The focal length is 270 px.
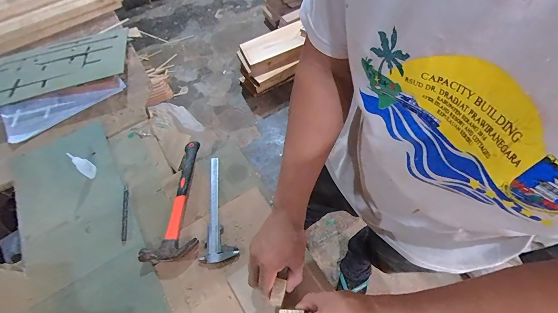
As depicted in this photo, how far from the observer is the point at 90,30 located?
91.9 centimetres

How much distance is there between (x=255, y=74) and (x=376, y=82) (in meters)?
1.347

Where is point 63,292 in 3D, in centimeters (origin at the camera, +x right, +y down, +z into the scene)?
(-39.7, 25.1, 50.1)

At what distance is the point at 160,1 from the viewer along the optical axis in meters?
2.393

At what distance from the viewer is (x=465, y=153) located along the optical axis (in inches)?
9.20

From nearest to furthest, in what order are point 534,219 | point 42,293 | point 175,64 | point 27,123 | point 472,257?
1. point 534,219
2. point 472,257
3. point 42,293
4. point 27,123
5. point 175,64

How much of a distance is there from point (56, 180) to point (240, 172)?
1.404 ft

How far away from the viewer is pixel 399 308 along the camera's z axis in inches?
13.37

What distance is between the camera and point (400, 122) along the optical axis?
0.294m

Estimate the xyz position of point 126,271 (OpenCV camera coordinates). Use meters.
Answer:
(-0.286, 0.216, 0.513)

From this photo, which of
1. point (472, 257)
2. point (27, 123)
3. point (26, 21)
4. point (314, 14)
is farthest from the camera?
point (26, 21)

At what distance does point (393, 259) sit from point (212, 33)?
2030 mm

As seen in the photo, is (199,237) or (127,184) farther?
(127,184)

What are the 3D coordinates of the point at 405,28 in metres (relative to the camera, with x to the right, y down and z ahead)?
(0.097, -0.099, 0.211)

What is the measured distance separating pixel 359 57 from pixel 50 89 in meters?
0.863

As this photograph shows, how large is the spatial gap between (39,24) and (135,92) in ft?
1.892

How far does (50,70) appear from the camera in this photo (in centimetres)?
79.7

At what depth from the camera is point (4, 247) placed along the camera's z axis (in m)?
1.024

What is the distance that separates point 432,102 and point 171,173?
0.557 metres

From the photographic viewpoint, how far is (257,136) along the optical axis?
1626 millimetres

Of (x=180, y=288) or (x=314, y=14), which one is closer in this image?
(x=314, y=14)

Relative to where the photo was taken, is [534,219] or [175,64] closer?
[534,219]

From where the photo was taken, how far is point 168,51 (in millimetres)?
2079
